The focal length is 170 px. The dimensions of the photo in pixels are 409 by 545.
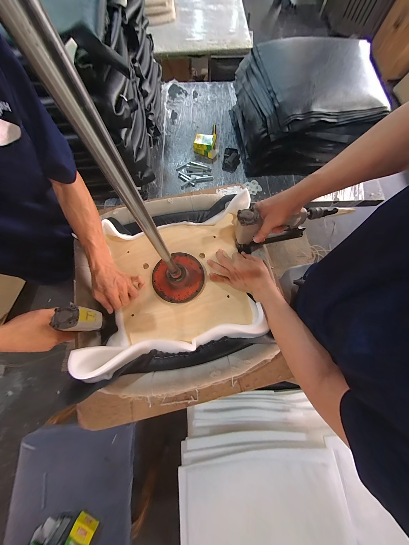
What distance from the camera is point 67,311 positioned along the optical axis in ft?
1.09

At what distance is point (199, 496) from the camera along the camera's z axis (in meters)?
0.65

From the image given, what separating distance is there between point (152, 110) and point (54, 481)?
6.074 feet

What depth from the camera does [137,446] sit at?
43.42 inches

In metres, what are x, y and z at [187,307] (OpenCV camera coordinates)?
(-0.046, 0.096, 0.476)

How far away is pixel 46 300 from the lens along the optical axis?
4.777ft

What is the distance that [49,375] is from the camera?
1.41 m

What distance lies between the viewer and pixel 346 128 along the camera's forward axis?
31.44 inches

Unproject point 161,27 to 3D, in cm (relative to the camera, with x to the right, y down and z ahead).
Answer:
(-40.9, -233.3, 166.5)

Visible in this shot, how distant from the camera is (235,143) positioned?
1.10 m

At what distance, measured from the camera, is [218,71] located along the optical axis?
1284mm

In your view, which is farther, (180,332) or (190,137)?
(190,137)

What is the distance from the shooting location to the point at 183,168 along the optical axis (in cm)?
103.7

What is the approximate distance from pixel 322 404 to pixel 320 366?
0.176 ft

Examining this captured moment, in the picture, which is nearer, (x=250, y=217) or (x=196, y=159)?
(x=250, y=217)

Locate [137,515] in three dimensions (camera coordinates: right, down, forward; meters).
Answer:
(-0.297, 1.070, 0.769)

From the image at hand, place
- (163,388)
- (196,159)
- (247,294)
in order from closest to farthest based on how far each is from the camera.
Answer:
(163,388)
(247,294)
(196,159)

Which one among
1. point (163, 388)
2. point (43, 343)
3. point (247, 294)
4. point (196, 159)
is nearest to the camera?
point (43, 343)

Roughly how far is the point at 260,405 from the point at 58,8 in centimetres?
181.0

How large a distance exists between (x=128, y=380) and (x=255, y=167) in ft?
3.61

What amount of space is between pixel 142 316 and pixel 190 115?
4.483 feet

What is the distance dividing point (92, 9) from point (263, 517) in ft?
5.96
